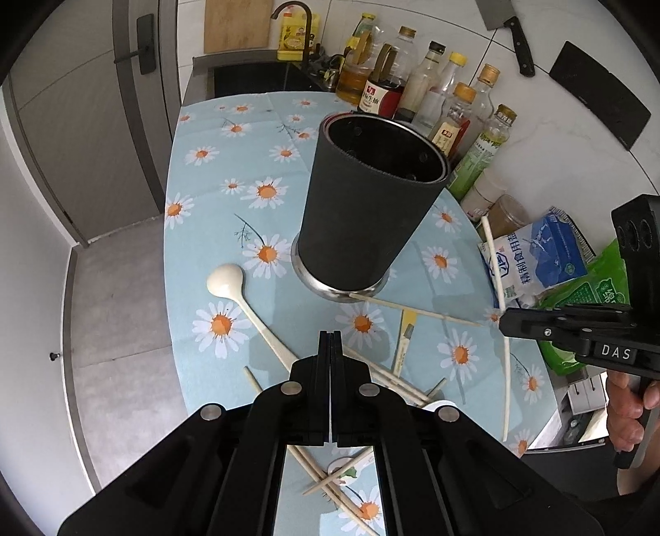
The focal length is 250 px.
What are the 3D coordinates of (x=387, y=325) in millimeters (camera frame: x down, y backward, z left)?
(55, -275, -62)

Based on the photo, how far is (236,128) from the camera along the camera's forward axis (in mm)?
412

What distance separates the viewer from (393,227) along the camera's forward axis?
0.610 ft

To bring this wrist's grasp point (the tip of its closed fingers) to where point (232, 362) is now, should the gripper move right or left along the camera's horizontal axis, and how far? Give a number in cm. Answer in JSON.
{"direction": "left", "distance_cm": 9.6}

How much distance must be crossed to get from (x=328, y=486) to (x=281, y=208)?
33.0 cm

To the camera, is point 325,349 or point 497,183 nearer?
point 325,349

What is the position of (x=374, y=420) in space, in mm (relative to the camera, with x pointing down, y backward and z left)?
(45, -69, -13)

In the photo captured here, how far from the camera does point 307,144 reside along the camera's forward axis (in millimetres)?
414

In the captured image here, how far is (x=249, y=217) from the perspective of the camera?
0.310 m

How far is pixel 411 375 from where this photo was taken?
0.821 feet

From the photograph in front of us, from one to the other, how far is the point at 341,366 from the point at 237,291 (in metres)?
0.195

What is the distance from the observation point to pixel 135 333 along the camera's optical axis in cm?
95.0

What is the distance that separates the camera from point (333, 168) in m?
0.159

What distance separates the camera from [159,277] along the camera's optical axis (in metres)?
1.112

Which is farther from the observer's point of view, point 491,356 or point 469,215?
point 469,215

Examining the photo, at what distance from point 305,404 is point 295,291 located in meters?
0.202

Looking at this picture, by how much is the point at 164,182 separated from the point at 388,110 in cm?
120.3

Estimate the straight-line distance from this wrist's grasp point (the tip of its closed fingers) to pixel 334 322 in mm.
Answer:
135

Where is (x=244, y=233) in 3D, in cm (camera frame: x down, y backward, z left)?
(-5.2, -29.7, 10.7)

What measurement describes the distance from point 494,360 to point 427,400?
12.2cm

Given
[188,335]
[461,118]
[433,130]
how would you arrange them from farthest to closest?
[433,130], [461,118], [188,335]

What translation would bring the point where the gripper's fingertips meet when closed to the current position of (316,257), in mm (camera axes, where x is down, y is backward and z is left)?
(-53, -117, 14)

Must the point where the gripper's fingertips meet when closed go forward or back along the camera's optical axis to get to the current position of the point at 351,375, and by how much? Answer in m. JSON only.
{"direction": "back", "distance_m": 0.042}

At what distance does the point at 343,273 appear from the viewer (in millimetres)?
245

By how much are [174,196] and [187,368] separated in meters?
0.243

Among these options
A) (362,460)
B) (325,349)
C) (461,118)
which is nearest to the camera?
(325,349)

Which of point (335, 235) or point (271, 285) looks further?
point (271, 285)
